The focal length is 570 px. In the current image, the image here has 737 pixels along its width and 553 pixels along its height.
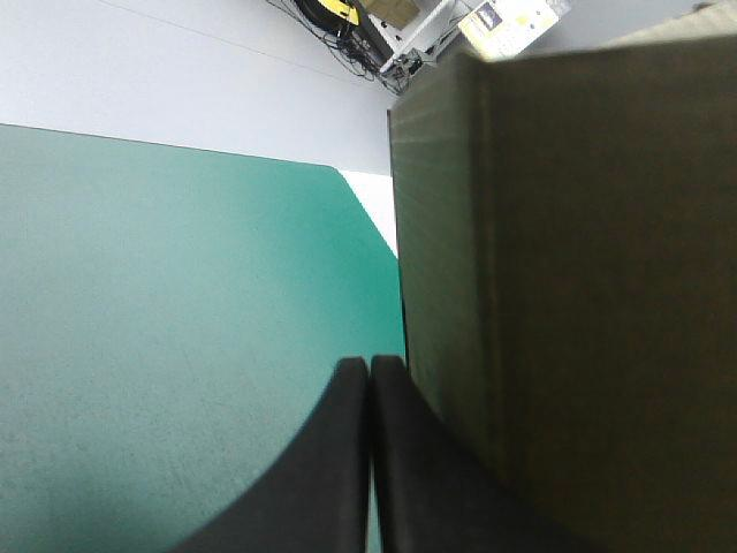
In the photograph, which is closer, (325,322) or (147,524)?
(147,524)

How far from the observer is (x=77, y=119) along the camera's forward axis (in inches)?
93.58

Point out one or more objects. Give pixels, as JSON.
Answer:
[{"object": "board", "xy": [576, 289]}]

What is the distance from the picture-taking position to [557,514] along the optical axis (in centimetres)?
8.3

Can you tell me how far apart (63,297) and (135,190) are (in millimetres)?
190

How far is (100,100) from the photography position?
8.340ft

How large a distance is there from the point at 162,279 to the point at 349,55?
503.5cm

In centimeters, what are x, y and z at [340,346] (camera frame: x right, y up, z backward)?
(-3.2, -13.1, -76.1)

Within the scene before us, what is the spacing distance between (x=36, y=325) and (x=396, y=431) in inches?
19.42

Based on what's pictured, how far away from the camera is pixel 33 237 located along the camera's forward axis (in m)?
0.539

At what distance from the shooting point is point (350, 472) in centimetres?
7.6

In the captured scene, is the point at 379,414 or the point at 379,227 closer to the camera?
the point at 379,414

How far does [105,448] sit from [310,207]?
53.6 cm

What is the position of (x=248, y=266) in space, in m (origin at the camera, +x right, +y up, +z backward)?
(-0.148, -0.024, -0.730)

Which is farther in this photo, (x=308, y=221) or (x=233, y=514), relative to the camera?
(x=308, y=221)

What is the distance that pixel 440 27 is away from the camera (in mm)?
5511

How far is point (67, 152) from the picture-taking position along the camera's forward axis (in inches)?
25.15

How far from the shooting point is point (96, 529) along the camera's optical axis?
0.423 meters
